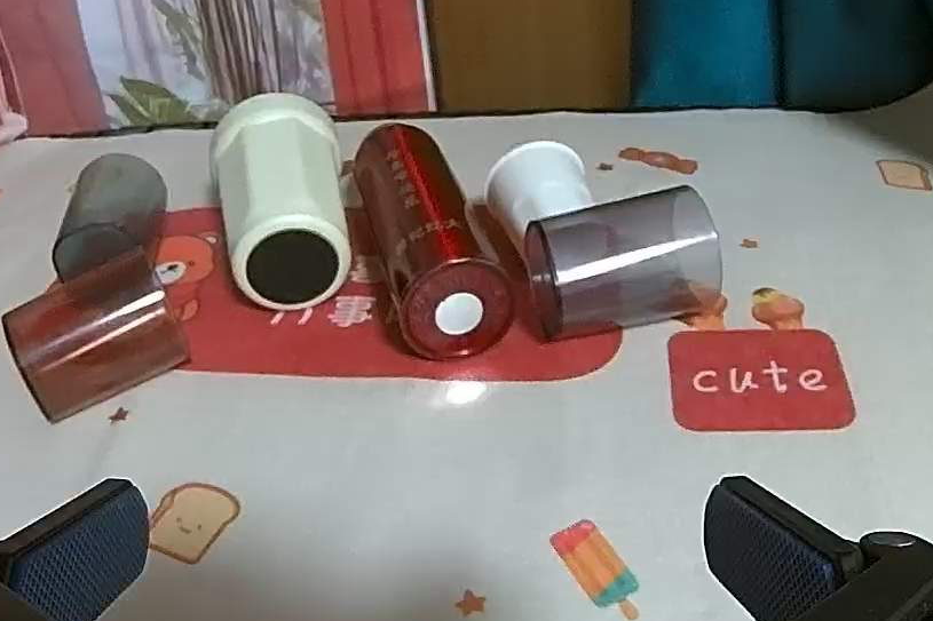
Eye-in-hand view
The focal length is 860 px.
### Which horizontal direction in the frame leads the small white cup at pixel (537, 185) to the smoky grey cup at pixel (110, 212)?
left

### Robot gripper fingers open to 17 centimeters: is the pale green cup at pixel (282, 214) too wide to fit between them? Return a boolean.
false

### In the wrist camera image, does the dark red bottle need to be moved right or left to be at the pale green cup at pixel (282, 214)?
left

